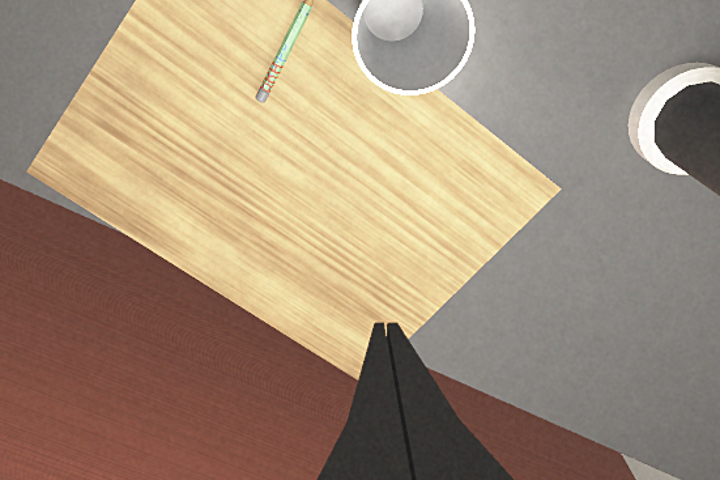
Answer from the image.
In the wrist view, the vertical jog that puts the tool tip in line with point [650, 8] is 0.8 cm up.
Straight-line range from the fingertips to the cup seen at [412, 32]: 37.0 cm.
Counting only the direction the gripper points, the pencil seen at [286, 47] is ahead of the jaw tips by 36.1 cm.
